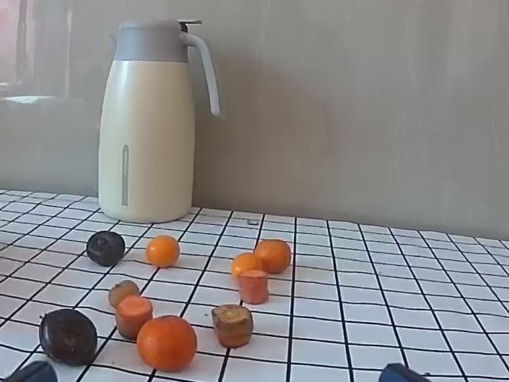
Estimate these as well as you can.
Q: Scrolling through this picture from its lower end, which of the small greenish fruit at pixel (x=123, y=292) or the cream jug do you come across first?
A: the small greenish fruit
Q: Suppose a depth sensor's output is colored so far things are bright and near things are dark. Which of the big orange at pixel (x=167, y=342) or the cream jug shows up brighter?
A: the cream jug
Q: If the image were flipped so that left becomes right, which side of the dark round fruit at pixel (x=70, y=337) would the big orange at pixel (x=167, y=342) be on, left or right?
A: left
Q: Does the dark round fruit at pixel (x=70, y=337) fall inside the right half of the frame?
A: no
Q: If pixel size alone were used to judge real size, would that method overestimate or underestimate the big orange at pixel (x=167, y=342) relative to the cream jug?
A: overestimate
